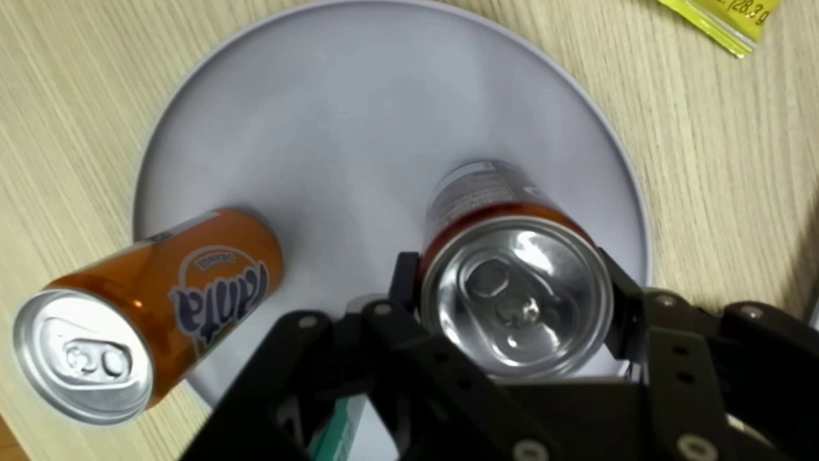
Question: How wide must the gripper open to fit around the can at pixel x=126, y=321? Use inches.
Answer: Somewhere near 2 inches.

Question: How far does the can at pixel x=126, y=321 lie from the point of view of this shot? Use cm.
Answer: About 15 centimetres from the camera.

